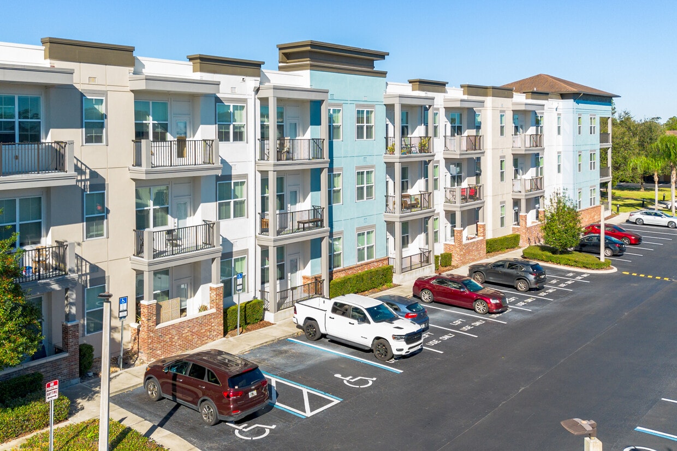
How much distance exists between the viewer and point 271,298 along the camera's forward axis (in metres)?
27.3

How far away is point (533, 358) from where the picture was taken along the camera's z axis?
76.7 feet

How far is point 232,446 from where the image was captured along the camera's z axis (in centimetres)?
1662

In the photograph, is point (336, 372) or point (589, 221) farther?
point (589, 221)

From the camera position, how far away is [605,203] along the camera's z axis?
210 feet

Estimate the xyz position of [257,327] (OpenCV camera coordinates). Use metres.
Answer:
(-3.32, 4.21, 26.67)

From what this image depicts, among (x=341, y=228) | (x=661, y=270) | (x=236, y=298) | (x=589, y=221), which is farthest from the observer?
(x=589, y=221)

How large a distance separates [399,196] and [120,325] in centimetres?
1652

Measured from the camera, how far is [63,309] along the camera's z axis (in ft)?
67.7

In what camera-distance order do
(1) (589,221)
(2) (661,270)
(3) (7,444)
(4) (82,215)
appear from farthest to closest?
1. (1) (589,221)
2. (2) (661,270)
3. (4) (82,215)
4. (3) (7,444)

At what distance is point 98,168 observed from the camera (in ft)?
71.1

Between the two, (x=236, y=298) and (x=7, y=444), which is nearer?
(x=7, y=444)

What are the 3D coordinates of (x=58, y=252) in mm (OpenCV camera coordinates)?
(-8809, 842, 20375)

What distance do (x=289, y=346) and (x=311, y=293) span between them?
5272mm

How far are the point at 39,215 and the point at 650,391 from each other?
65.7 feet

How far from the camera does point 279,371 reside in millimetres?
21891

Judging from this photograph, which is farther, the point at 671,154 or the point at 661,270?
the point at 671,154

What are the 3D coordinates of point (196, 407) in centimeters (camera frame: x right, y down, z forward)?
(-396, 509, 1808)

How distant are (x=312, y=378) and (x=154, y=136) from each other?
10404mm

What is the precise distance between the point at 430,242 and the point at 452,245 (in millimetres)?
3160

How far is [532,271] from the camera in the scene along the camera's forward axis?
3328 cm

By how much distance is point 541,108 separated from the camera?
4700 cm

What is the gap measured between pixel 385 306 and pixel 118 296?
31.4 feet
